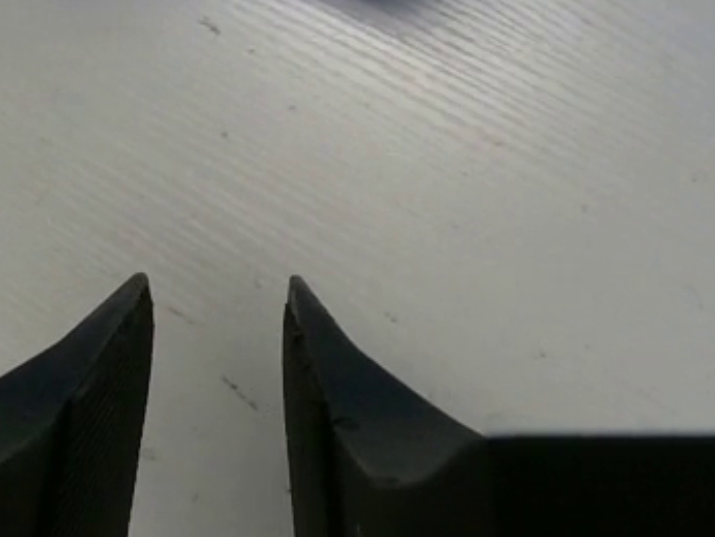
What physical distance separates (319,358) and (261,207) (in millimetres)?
171

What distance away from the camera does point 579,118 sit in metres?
0.269

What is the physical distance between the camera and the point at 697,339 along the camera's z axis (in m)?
0.279

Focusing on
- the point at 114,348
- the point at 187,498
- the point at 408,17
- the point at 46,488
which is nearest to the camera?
the point at 46,488

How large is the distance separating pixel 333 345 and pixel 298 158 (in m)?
0.166

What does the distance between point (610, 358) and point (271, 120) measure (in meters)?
0.136

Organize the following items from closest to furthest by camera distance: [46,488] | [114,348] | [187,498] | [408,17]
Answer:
[46,488]
[114,348]
[408,17]
[187,498]

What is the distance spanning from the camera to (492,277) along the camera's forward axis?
0.276 metres

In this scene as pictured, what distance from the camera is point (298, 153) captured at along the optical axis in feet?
0.883

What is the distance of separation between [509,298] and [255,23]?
0.124 metres

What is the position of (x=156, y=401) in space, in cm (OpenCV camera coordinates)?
(-7.1, 4.7, 28.1)

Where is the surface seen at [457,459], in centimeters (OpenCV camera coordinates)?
(0.5, 1.0, 4.3)

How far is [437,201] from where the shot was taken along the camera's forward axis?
27.2 centimetres

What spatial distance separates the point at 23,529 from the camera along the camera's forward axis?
6.6 centimetres

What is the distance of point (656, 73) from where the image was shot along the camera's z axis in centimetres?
26.7

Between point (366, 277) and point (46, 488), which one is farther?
point (366, 277)

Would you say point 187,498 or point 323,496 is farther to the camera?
point 187,498

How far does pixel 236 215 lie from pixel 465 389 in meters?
0.096

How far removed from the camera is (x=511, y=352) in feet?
0.916

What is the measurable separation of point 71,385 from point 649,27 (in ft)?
0.762

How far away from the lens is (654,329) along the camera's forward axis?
27.9cm

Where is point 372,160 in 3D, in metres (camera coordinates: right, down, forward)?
(0.005, -0.036, 0.270)
